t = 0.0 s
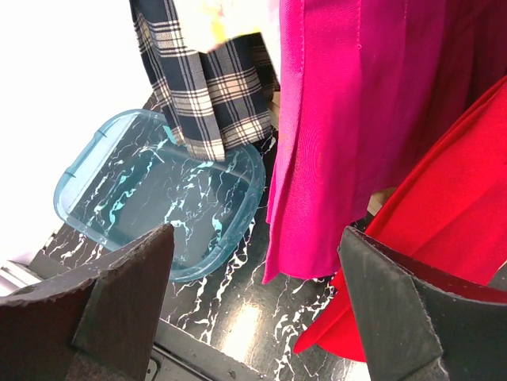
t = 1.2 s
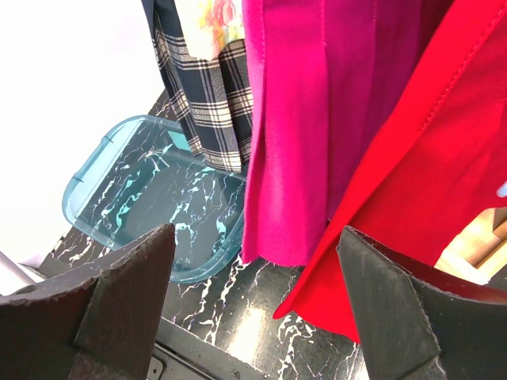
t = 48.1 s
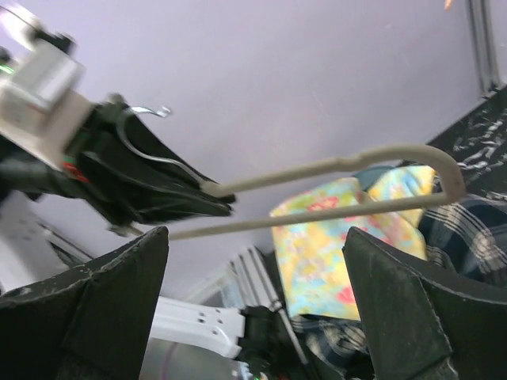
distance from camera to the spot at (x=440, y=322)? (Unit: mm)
70
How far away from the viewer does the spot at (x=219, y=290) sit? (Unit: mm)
790
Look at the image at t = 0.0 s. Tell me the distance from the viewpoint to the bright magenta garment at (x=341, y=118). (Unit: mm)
210
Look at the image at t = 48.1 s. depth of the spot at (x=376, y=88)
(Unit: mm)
708
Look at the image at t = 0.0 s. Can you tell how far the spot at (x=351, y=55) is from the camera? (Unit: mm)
188
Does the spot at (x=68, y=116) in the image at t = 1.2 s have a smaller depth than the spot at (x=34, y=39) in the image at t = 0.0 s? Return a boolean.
false
